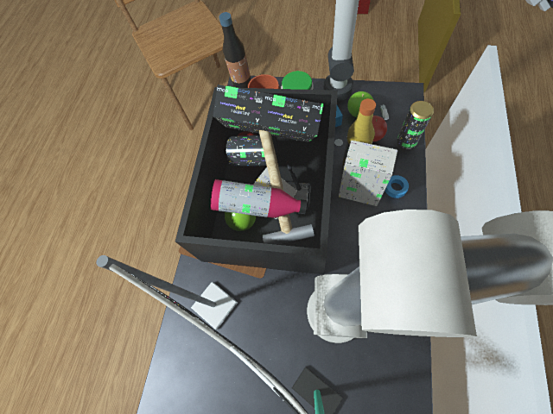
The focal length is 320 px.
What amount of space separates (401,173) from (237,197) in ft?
1.50

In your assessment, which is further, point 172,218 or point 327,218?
point 172,218

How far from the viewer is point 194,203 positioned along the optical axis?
68.1cm

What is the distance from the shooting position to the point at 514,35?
205.6 cm

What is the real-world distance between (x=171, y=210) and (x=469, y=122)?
1481mm

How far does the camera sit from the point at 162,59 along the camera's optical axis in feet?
5.33

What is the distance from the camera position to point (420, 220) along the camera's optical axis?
0.915 feet

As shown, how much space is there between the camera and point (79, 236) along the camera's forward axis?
1.79 metres

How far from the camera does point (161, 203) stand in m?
1.82

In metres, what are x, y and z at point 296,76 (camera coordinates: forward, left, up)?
(0.852, -0.055, 0.353)

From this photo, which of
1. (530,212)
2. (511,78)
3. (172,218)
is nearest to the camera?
(530,212)

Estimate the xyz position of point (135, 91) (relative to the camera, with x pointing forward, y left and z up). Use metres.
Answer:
(2.187, 0.977, 0.798)

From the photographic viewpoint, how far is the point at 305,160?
86.7 cm

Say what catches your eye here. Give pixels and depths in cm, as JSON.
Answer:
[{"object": "box", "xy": [267, 113], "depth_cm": 61.8}, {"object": "bottle", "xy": [254, 200], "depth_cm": 63.0}, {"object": "can", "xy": [246, 151], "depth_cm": 74.5}]

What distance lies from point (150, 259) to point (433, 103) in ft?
6.12

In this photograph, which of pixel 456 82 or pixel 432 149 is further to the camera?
pixel 456 82

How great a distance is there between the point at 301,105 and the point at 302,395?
0.58 m

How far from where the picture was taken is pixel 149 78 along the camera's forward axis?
2.23 m
